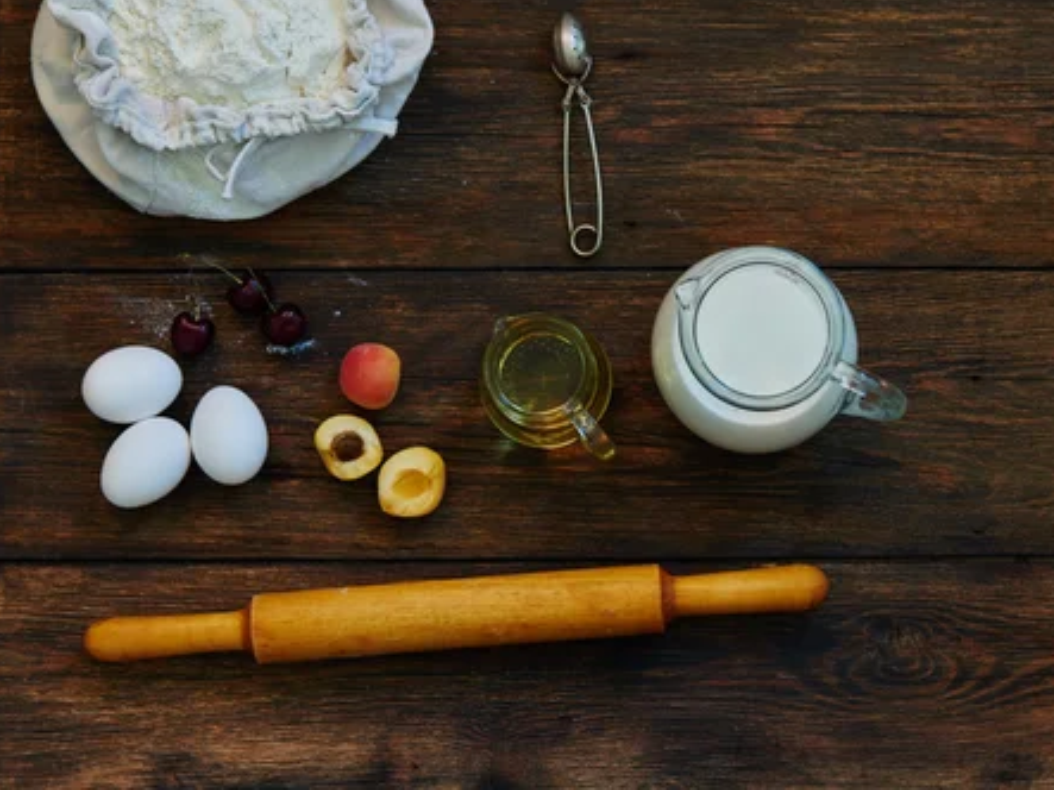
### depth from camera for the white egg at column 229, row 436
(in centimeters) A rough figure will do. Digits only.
118

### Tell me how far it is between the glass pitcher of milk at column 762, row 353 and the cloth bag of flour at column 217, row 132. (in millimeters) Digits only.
336

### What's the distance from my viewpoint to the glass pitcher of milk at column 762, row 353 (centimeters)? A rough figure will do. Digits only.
113

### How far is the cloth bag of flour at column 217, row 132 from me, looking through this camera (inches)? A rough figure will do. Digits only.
47

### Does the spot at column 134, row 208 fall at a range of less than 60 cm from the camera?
No

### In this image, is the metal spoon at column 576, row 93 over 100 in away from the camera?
No

